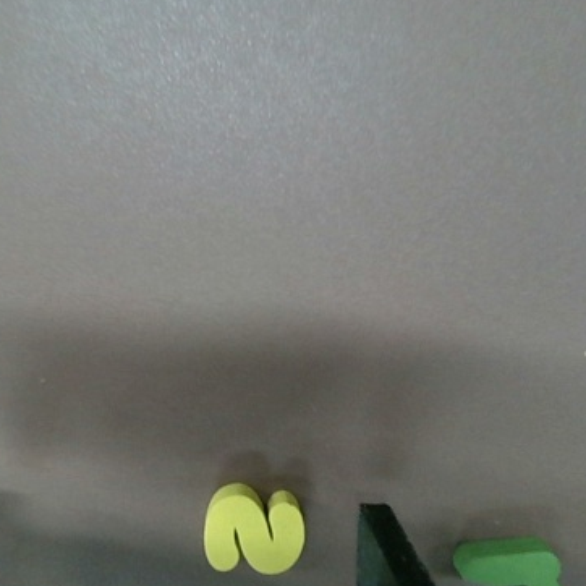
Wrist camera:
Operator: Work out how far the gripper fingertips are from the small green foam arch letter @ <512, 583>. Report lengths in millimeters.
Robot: Approximately 86 mm
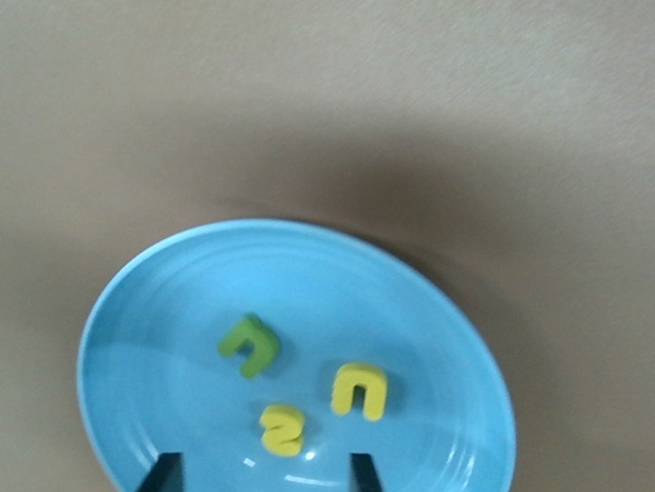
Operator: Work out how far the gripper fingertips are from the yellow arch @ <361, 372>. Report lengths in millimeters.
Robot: Approximately 61 mm
